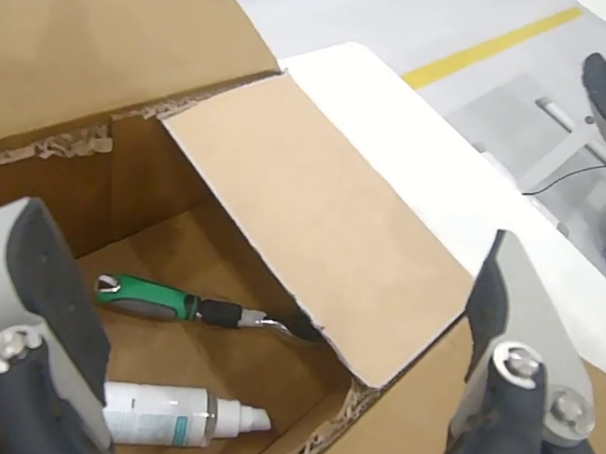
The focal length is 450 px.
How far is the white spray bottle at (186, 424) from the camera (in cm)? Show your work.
Actual span ≈ 3.9 cm
Edge pixels: (185, 446), (189, 388)
Span in the image = √((189 − 185)² + (446 − 388)²) = 58 px
Depth = focal length × actual span ÷ span in the image = 450 × 3.9 ÷ 58 = 30.3 cm
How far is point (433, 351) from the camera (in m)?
0.257
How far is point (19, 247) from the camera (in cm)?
8.9
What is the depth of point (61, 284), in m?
0.100
